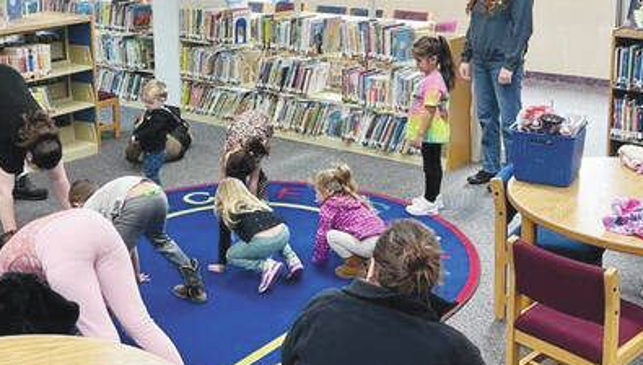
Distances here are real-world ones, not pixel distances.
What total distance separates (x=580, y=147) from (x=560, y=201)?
434mm

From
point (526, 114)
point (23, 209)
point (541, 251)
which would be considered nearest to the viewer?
point (541, 251)

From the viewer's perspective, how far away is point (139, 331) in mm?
3962

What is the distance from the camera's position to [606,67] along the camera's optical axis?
1042 cm

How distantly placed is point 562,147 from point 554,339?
1106 millimetres

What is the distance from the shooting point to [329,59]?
28.4ft

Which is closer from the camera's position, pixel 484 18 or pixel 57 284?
pixel 57 284

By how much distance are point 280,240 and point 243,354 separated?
0.92 metres

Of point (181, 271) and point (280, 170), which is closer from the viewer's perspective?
point (181, 271)

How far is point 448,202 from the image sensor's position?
701 centimetres

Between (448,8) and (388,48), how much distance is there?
8.65 feet

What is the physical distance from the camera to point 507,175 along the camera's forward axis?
16.0 feet

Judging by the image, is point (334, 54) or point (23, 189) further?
point (334, 54)

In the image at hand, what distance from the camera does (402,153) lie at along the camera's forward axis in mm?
8105

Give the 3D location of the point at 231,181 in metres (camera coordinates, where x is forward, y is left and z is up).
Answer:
(5.44, 0.51, 0.00)

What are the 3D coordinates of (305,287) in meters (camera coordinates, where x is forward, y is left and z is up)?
(5.47, 0.09, -0.60)

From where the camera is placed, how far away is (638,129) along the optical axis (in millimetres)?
6771

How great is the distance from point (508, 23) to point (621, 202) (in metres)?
3.05

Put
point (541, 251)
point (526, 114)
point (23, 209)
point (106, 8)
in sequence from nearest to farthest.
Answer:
point (541, 251) < point (526, 114) < point (23, 209) < point (106, 8)

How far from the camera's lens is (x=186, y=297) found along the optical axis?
5295 mm

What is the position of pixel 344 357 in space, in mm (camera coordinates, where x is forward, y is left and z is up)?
(2501, -60, -460)

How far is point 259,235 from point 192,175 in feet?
8.33

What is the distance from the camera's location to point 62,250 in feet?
12.3
